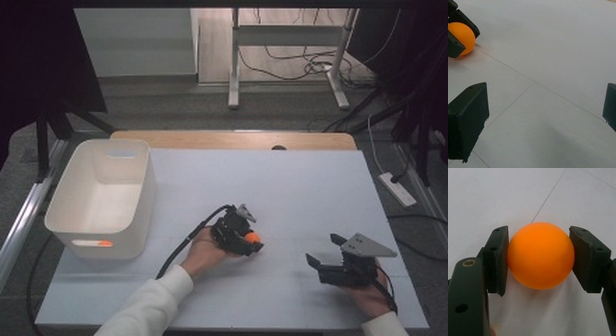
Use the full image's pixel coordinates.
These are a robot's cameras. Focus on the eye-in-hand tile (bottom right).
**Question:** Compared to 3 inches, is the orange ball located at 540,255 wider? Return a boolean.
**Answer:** False

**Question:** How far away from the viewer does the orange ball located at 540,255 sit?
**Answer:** Approximately 6.9 centimeters.

